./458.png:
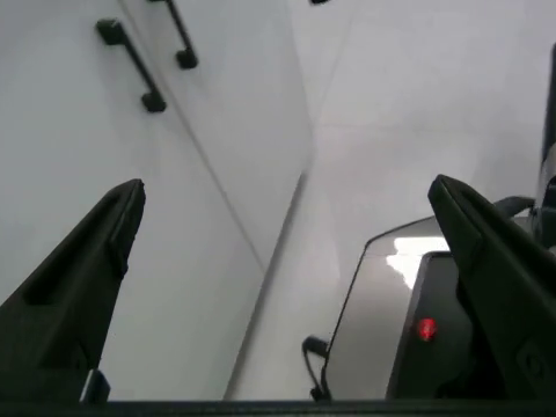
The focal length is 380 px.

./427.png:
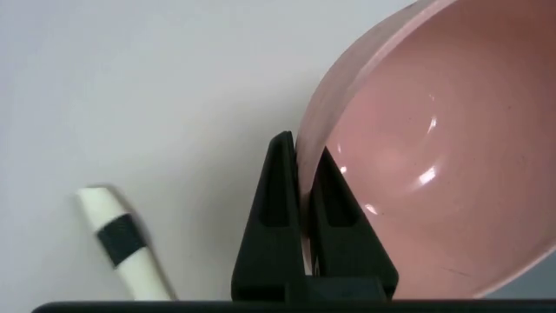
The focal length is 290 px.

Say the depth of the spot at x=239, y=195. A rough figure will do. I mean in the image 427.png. Depth: 0.23 m.
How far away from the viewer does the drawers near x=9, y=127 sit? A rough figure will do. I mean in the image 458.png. Roughly 0.28 m from the viewpoint.
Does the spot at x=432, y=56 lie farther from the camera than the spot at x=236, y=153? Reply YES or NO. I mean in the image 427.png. NO
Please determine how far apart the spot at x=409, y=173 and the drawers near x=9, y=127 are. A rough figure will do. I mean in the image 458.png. Estimated: 0.91 m.
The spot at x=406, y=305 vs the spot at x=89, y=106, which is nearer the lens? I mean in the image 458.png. The spot at x=89, y=106 is the nearer one.
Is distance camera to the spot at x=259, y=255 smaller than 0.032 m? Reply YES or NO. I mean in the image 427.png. NO
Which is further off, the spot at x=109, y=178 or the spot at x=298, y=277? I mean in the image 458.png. the spot at x=298, y=277
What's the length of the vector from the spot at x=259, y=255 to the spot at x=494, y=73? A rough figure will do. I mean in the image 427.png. Around 0.14 m, point to point.
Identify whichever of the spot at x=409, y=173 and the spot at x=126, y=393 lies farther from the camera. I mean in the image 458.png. The spot at x=409, y=173 is deeper.
